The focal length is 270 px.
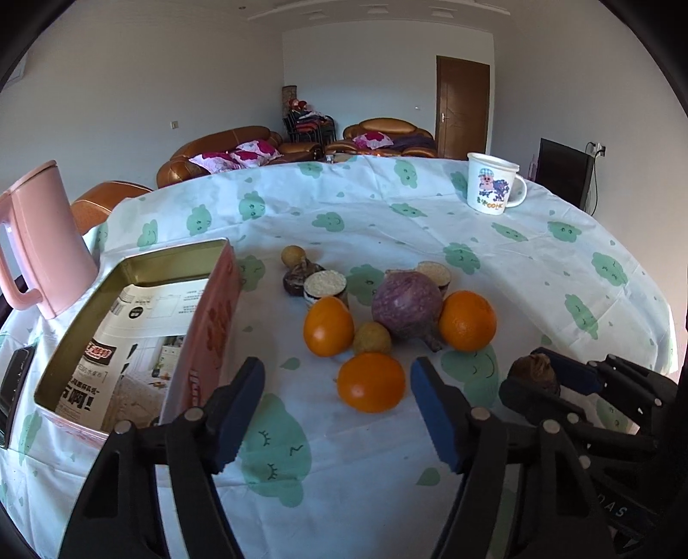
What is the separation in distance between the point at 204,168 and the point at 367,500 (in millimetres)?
2678

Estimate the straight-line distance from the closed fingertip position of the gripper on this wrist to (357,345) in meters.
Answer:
0.039

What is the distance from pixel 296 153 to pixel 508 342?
3.497m

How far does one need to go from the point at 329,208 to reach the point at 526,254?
0.303 metres

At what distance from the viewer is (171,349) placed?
0.605 ft

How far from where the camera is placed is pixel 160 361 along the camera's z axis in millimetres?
174

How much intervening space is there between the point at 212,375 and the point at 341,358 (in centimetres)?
9.1

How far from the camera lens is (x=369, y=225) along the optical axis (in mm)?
350

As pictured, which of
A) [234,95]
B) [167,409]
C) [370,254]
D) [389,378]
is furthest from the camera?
[234,95]

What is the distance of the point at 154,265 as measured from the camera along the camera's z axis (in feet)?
0.792

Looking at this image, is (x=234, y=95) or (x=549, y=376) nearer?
(x=549, y=376)

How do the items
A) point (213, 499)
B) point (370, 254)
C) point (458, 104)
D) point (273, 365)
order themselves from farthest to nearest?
point (458, 104)
point (370, 254)
point (273, 365)
point (213, 499)

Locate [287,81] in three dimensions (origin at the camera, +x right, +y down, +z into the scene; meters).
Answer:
(-0.881, -3.759, 3.461)

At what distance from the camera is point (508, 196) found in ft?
1.236

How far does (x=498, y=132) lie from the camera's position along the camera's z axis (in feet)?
9.587

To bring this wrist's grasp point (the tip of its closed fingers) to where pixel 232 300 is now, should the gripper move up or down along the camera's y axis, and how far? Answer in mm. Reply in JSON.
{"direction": "up", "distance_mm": 29}

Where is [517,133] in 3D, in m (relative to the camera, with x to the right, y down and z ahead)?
(2.418, -2.156, 2.408)

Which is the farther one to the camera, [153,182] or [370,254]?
[153,182]

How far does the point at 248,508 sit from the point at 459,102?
15.698 feet

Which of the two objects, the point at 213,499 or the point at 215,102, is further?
the point at 215,102

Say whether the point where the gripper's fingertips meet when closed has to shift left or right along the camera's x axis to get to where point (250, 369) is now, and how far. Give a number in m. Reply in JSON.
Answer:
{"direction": "left", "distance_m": 0.034}

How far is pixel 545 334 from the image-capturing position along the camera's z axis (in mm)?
178

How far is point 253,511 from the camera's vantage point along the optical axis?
9.8cm

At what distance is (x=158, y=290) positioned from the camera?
0.811 feet

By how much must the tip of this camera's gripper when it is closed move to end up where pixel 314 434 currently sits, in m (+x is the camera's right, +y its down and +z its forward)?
(-0.013, 0.046, 0.006)

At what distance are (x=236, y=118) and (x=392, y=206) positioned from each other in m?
3.583

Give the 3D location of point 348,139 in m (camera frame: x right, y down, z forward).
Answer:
(0.175, -2.242, 3.356)
